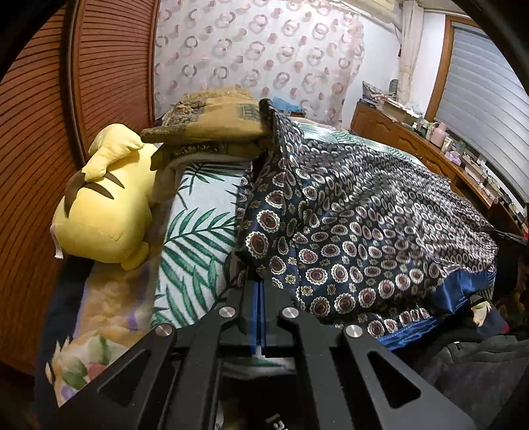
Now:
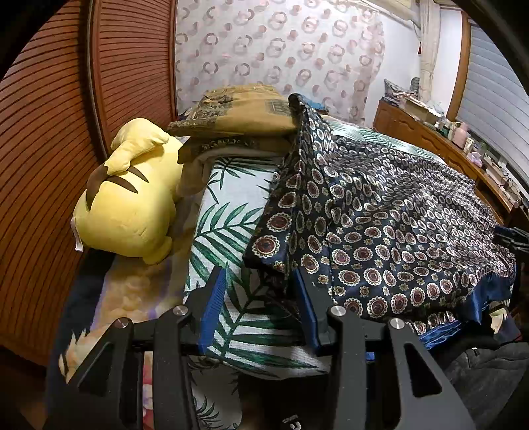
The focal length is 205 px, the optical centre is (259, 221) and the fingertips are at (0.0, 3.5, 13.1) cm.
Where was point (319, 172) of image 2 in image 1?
[291, 173]
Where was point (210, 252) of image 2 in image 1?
[179, 257]
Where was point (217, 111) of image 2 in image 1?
[189, 117]
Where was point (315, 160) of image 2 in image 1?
[288, 162]
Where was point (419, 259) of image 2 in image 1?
[387, 253]
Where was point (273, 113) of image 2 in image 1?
[242, 119]
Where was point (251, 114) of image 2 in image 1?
[221, 120]
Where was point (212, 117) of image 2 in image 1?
[183, 124]
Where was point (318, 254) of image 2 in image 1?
[285, 255]
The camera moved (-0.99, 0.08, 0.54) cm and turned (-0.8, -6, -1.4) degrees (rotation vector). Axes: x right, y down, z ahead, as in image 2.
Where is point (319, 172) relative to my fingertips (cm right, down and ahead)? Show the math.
Same point in image 1: (291, 173)
Lens distortion: too large to triangulate
Depth ~ 16.8 cm
Right of the camera ~ 5.2 cm
Down from the camera ~ -4.3 cm
From the fingertips = (right, down, depth) - fingertips = (5.2, -4.3, 16.8) - (0.0, 3.5, 13.1) = (5.2, -7.8, 3.7) cm
Would closing now pinch that exact spot? no
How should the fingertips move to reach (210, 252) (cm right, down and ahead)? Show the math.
Same point in image 1: (179, 257)
Lens distortion: small
Corrected for the turn = (179, 257) rotated by (0.8, 6, 1.4) degrees = (202, 251)
Disparity in x = 202 - 210 = -8 px, too small to triangulate
Depth ~ 14.1 cm
Right of the camera = (x - centre x) * depth / focal length = (210 - 259) * 14.1 / 205 = -3.4 cm
Down from the camera = (y - centre y) * depth / focal length = (252 - 221) * 14.1 / 205 = 2.1 cm
From the fingertips = (right, down, depth) - fingertips = (-3.4, 2.1, 14.1) - (0.0, 3.5, 13.1) = (-3.4, -1.4, 1.0) cm
Would closing now pinch that exact spot? maybe
